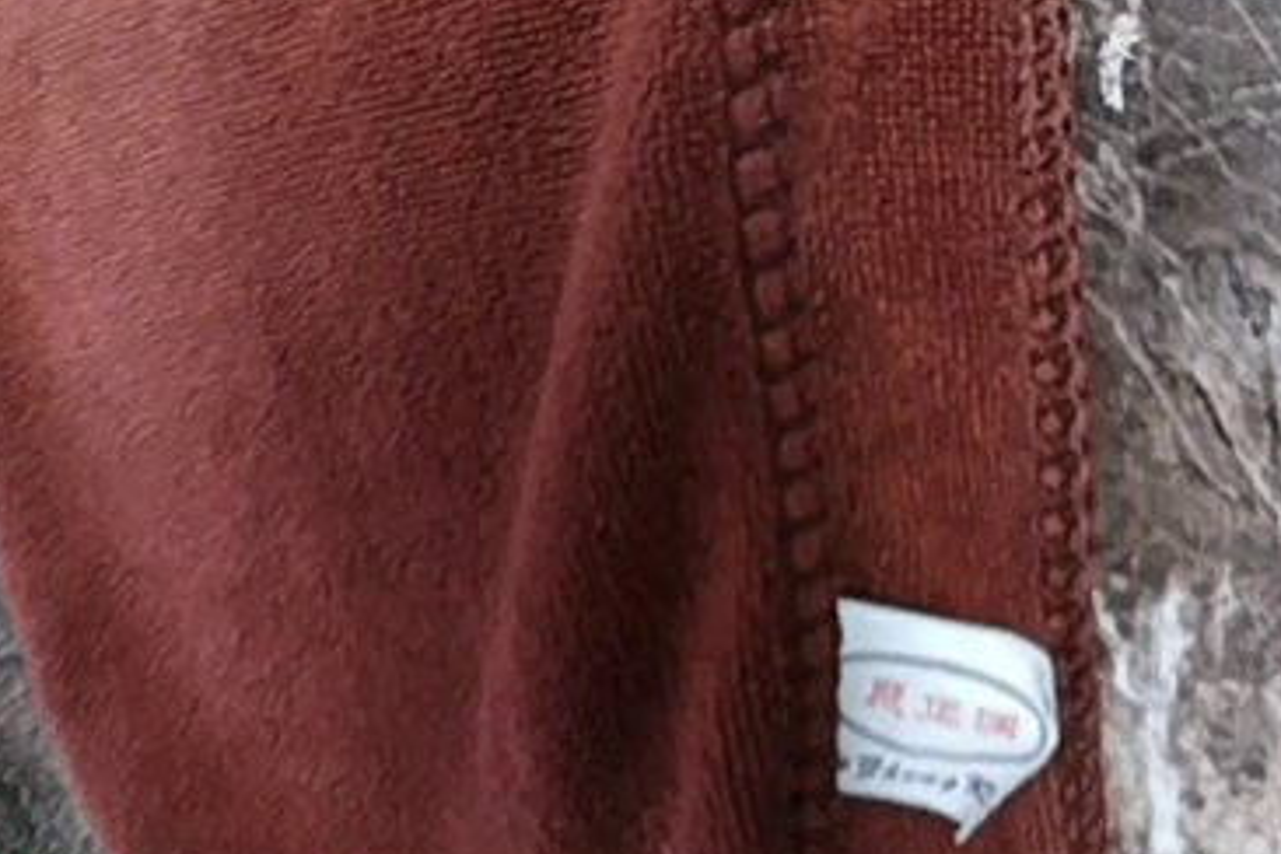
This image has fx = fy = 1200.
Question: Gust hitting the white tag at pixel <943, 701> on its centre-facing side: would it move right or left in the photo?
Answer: Right

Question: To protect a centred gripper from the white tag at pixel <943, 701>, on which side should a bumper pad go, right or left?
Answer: Right

